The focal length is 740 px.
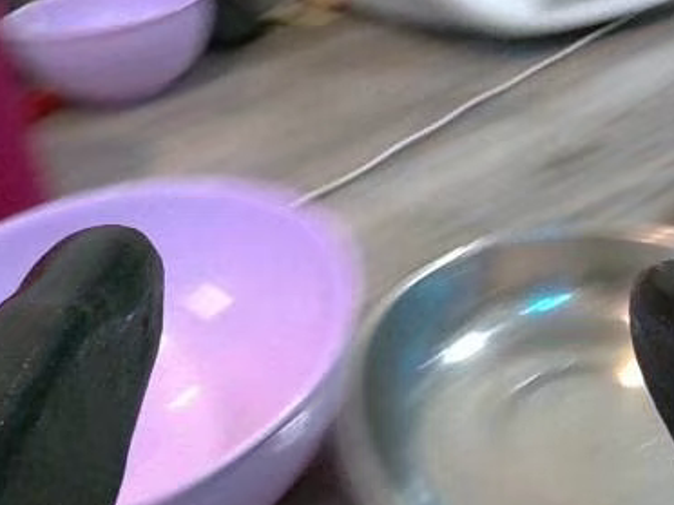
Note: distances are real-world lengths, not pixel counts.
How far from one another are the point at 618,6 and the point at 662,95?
105mm

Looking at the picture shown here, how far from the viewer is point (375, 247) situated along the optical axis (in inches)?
13.22

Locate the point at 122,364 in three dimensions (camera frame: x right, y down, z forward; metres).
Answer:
(-0.025, 0.013, 0.086)

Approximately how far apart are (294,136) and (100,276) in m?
0.368

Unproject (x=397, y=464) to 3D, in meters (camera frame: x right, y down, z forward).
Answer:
(0.016, 0.056, 0.196)

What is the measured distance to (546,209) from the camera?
34.3 cm

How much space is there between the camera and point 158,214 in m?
0.245

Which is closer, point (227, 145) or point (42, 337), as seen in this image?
point (42, 337)

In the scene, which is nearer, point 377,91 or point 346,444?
point 346,444

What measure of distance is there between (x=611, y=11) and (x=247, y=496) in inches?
17.94

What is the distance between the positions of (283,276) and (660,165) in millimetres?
231

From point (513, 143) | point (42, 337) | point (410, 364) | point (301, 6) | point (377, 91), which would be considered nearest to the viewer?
point (42, 337)

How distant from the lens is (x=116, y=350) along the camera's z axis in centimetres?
8.3

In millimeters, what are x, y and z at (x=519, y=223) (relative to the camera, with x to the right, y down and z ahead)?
(83, -13, 336)

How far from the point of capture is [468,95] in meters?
0.467

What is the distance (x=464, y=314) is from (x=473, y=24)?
0.302 meters

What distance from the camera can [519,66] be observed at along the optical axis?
49.8 cm

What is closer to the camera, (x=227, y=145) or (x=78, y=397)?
(x=78, y=397)

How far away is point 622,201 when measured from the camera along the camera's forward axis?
1.108 feet

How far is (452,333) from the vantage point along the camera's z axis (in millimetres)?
235

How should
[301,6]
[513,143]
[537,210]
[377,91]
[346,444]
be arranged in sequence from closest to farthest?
[346,444] → [537,210] → [513,143] → [377,91] → [301,6]

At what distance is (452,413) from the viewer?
8.55 inches

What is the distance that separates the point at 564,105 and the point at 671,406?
1.221 ft
